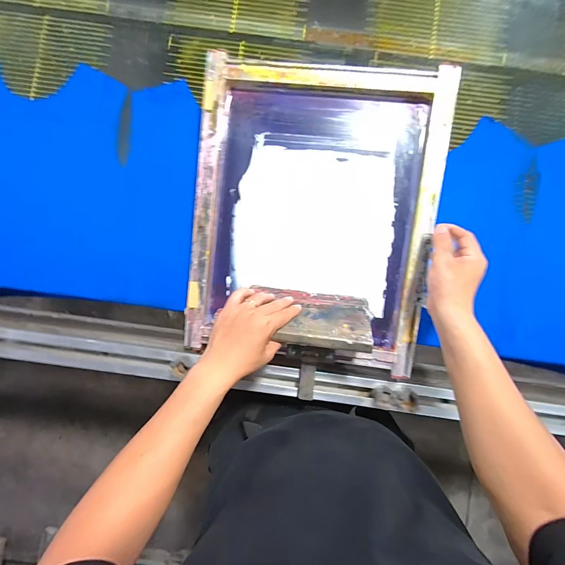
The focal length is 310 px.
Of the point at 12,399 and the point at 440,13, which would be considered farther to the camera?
the point at 12,399

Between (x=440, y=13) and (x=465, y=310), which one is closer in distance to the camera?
(x=465, y=310)

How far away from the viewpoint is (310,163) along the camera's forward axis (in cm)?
53.5

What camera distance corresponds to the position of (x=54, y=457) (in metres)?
1.372

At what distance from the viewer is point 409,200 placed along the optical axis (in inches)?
20.36

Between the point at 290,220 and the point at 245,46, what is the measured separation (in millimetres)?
370

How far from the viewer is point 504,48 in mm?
604

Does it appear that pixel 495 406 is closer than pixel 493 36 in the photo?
Yes

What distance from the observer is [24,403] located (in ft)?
4.376

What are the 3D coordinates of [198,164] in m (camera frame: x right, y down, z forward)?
(-0.143, -0.202, 0.526)

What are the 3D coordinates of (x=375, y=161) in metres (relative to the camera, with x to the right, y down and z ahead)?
(0.156, -0.203, 0.518)

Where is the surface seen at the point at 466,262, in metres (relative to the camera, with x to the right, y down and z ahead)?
(0.250, -0.027, 0.420)

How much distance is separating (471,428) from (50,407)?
1645 millimetres

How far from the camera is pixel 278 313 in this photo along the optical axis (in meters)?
0.437

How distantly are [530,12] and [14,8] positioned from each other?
103.5cm

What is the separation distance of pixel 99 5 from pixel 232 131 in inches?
16.65

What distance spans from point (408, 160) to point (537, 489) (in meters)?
0.461

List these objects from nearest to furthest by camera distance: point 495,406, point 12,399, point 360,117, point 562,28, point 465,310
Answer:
point 495,406
point 465,310
point 360,117
point 562,28
point 12,399

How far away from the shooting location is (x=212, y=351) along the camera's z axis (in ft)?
1.330

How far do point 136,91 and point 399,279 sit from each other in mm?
618

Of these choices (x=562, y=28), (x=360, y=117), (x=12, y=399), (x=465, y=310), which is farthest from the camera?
(x=12, y=399)

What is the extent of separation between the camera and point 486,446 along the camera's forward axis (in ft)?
1.181

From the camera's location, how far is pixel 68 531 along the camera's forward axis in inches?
11.42
